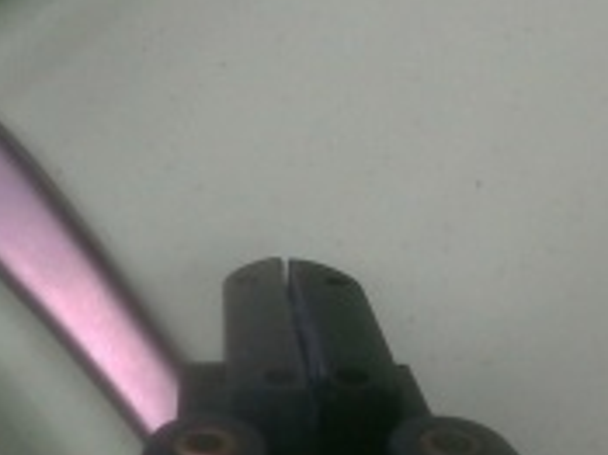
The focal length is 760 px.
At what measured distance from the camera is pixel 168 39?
0.419ft

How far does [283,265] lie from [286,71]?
34 mm

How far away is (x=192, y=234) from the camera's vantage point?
0.392ft

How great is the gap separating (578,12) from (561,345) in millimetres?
57

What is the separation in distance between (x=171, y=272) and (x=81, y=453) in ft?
0.101

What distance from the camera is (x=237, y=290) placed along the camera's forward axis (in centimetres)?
9.2

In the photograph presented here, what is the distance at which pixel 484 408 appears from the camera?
0.117 metres

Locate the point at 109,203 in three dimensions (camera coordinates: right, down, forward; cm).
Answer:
(-3.2, -0.4, 11.9)

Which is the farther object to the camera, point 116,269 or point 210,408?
point 116,269

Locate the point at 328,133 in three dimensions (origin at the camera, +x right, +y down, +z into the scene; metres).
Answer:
(0.003, -0.015, 0.126)

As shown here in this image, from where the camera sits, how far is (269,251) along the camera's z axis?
0.120 meters

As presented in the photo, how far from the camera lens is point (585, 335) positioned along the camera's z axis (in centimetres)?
12.2

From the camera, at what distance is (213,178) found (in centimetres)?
12.2

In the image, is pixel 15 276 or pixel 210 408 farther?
pixel 15 276

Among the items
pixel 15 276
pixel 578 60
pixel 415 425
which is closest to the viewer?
pixel 415 425

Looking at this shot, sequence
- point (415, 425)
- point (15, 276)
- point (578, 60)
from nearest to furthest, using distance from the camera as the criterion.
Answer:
point (415, 425)
point (15, 276)
point (578, 60)

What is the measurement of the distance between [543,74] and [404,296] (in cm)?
4.5

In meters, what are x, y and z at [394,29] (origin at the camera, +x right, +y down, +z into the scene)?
(0.015, -0.033, 0.132)

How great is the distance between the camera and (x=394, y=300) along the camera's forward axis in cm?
12.0

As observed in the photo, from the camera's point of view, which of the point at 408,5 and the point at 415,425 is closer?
the point at 415,425

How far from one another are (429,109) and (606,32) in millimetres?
33

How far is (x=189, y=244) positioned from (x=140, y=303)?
1.2cm

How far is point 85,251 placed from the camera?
114 mm
